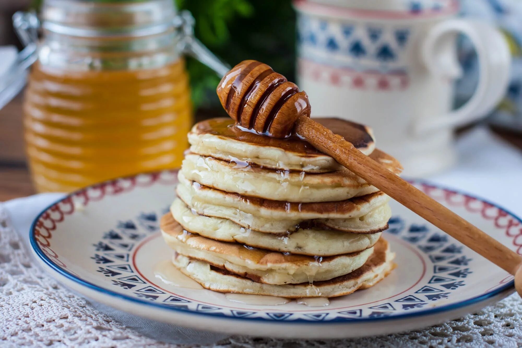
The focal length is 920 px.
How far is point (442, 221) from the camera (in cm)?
36.2
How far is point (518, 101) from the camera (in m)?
0.70
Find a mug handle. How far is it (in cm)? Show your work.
Location: (451, 69)
Edge pixels: (458, 125), (473, 21)
Apparent size = √((473 - 458)² + (125 - 21)²) = 105 px
Physical size ≈ 6.4 cm
Distance from the camera = focal length × physical size / apparent size = 920 × 6.4 / 105 = 56.1 cm
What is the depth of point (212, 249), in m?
0.37
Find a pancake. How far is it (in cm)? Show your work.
Location: (281, 179)
Edge pixels: (179, 171), (398, 173)
Apparent size = √((398 - 179)² + (173 - 171)²) = 219 px
Physical size ≈ 8.7 cm
Distance from the camera = focal length × physical size / apparent size = 920 × 8.7 / 219 = 36.5 cm
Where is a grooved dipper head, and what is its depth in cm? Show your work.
Location: (262, 99)
Edge pixels: (221, 79), (309, 116)
Apparent size = √((309 - 221)² + (116 - 79)²) = 95 px
Physical size ≈ 3.9 cm
Distance from the camera = focal length × physical size / apparent size = 920 × 3.9 / 95 = 37.8 cm
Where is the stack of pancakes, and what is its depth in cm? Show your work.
Location: (278, 214)
Edge pixels: (176, 198), (386, 227)
Apparent size = √((386 - 176)² + (227 - 198)²) = 212 px
Physical size ≈ 8.6 cm
Distance from the camera = focal length × physical size / apparent size = 920 × 8.6 / 212 = 37.3 cm
